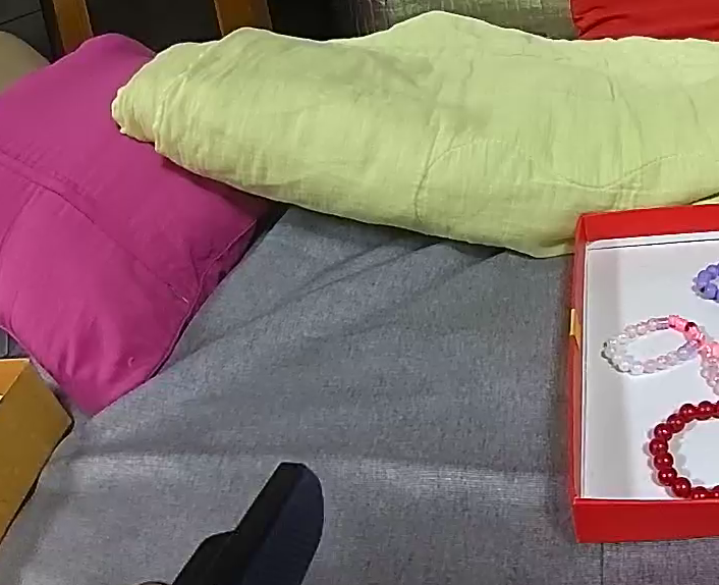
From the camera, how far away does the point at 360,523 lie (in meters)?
0.293

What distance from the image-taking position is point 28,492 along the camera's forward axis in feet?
1.290

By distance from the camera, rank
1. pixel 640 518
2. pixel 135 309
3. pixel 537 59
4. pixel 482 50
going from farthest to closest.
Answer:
1. pixel 482 50
2. pixel 537 59
3. pixel 135 309
4. pixel 640 518

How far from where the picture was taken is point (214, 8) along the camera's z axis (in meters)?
0.882

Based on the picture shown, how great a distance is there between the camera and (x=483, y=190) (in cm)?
43.9

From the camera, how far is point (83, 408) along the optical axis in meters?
0.446

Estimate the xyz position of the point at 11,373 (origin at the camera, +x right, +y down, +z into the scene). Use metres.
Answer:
(-0.273, 0.058, 0.426)

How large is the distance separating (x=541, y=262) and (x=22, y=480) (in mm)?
419

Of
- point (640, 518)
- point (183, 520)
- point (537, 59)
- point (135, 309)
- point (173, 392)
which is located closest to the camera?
point (640, 518)

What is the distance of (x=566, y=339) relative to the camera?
0.369 meters

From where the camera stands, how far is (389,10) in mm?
1016

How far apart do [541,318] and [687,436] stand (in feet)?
0.469

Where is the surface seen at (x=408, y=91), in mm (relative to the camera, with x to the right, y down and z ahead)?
(37, -172, 517)

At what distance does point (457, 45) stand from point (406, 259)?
0.307 metres

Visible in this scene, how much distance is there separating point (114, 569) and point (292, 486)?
275 mm

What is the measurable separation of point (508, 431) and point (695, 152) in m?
0.259

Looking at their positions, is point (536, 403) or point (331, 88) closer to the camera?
point (536, 403)

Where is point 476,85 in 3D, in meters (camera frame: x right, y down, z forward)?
(0.098, -0.186, 0.533)

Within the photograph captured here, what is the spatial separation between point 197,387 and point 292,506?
13.34 inches

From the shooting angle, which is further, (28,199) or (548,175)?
(28,199)

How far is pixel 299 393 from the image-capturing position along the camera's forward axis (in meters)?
0.393

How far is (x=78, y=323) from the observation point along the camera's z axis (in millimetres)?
456

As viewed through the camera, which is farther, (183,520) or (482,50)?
(482,50)
